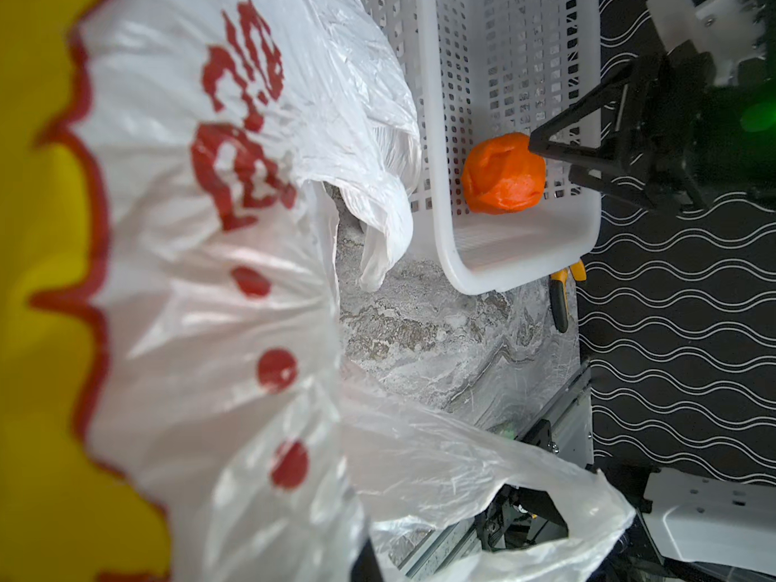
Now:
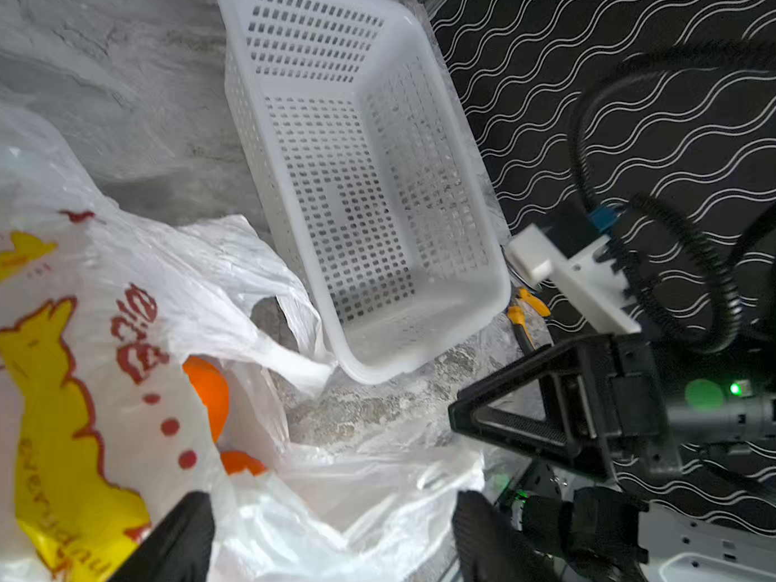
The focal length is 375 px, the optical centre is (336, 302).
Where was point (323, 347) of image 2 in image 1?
[418, 227]
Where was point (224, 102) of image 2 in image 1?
out of view
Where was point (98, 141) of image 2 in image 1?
out of view
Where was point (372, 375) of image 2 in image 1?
[467, 282]
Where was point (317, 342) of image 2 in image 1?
[412, 218]
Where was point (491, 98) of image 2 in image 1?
hidden
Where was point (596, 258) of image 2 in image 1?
moved
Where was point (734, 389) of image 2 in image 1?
moved
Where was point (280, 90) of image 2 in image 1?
out of view
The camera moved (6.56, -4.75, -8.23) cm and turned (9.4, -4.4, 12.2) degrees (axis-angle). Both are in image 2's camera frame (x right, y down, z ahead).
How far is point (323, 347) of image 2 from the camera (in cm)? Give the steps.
In image 1: (418, 227)
Lens distortion: small
Without the rotation = (418, 227) rotated by (-9.4, 4.4, -12.2) degrees = (435, 270)
Parallax in x = 435 - 323 = 112 px
Pixels from centre = 435 - 336 = 99 px
Depth = (focal length · move right - pixels from centre · move ahead) / parallax = (375 · 6.56 - 99 · (-8.23)) / 112 = (2460 - (-814.77)) / 112 = 3274.77 / 112 = 29.2 cm
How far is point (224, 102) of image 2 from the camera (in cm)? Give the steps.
In image 1: out of view, so can't triangulate
Estimated depth ≈ 39.0 cm
